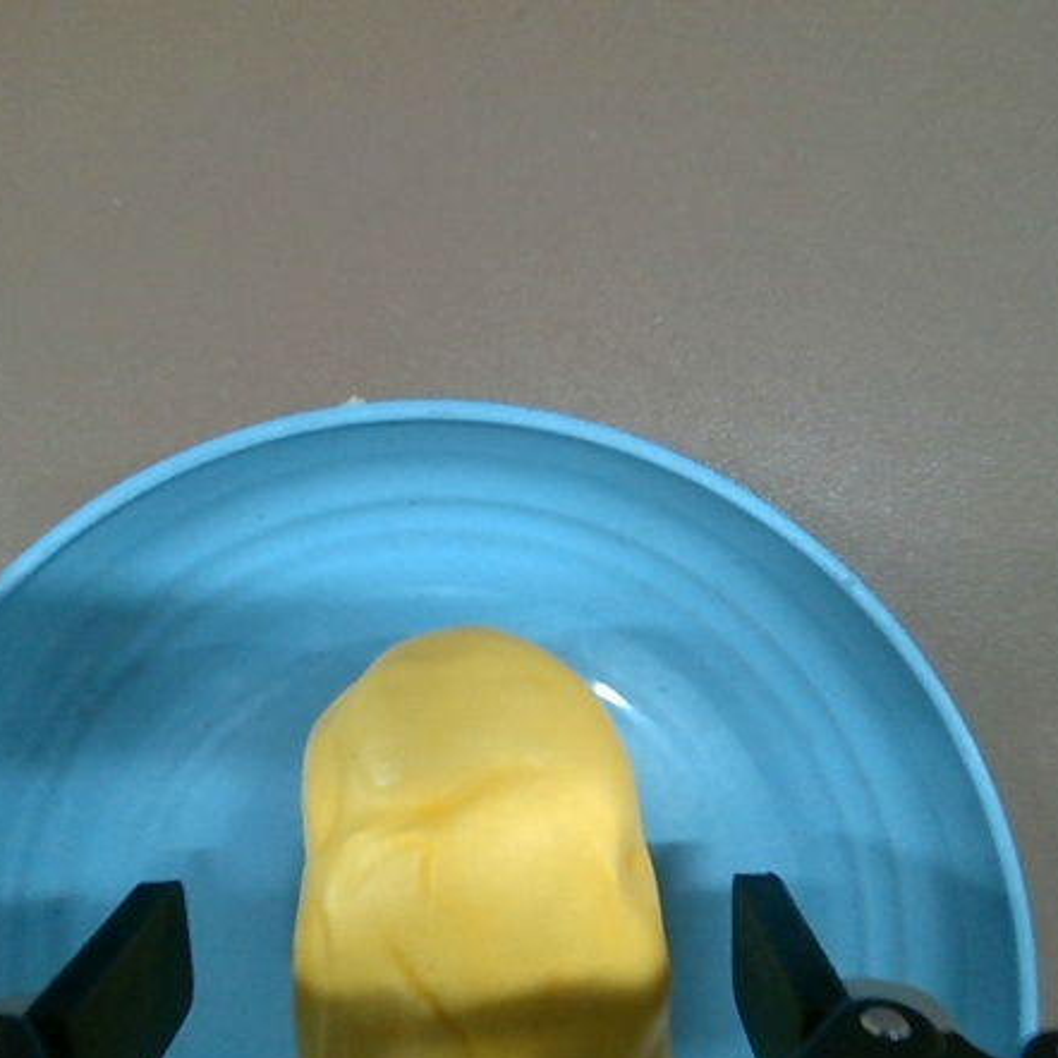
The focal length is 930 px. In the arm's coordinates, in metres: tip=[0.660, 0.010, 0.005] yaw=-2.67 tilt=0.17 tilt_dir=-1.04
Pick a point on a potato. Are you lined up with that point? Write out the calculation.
Potato: pixel (479, 882)
Going straight down, the gripper lands at: (464, 915)
Offset right in the picture: about 0.005 m
Offset up in the picture: about 0.019 m
Picture right, in the arm's axes = (cos(yaw), sin(yaw)) = (cos(-2.67), sin(-2.67)) = (-0.891, -0.454)
Picture up, in the arm's axes = (-sin(yaw), cos(yaw)) = (0.454, -0.891)
Move = offset right * picture right + offset up * picture up = 0.005 * (-0.891, -0.454) + 0.019 * (0.454, -0.891) = (0.004, -0.019) m
New position = tip + move = (0.660, 0.010) + (0.004, -0.019) = (0.664, -0.009) m
Distance to move = sqrt(0.004^2 + (-0.019)^2) = 0.019 m
Lined up (within 0.02 m)? 0.019 < 0.02, so yes
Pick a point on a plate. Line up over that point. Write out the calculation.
Plate: pixel (113, 647)
Going straight down, the gripper lands at: (464, 915)
Offset right in the picture: about -0.060 m
Offset up in the picture: about 0.048 m
Picture right, in the arm's axes = (cos(yaw), sin(yaw)) = (cos(-2.67), sin(-2.67)) = (-0.891, -0.454)
Picture up, in the arm's axes = (-sin(yaw), cos(yaw)) = (0.454, -0.891)
Move = offset right * picture right + offset up * picture up = -0.060 * (-0.891, -0.454) + 0.048 * (0.454, -0.891) = (0.075, -0.016) m
New position = tip + move = (0.660, 0.010) + (0.075, -0.016) = (0.735, -0.006) m
Distance to move = sqrt(0.075^2 + (-0.016)^2) = 0.077 m
Already lined up (within 0.02 m)? 0.077 >= 0.02, so no
